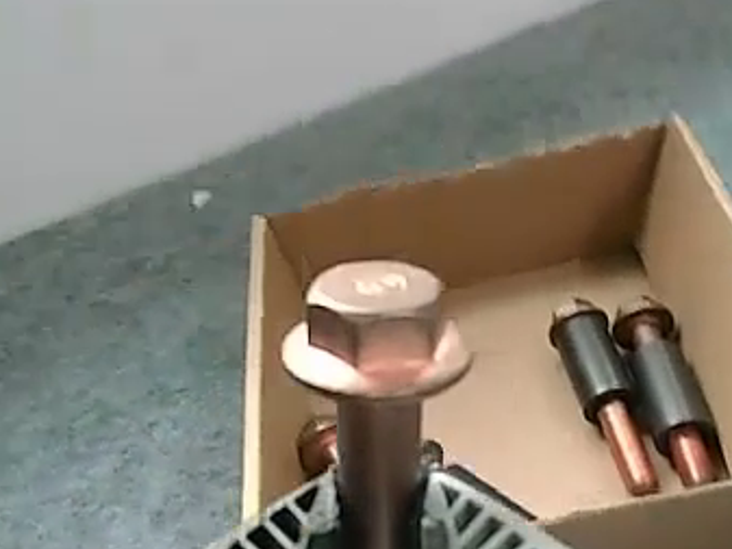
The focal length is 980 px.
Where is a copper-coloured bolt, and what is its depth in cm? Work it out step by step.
Location: (646, 324)
Edge pixels: (644, 402), (697, 381)
Size in pixels = √((697 - 644)² + (402 - 381)²) = 57 px
Real size ≈ 1.8 cm
Distance from the camera = focal length × real size / size in pixels = 980 × 1.8 / 57 = 30.9 cm
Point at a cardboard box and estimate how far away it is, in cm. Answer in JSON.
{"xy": [611, 220], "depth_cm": 36.9}
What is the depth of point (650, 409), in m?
0.298
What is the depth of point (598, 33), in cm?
49.7
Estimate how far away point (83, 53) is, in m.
0.439
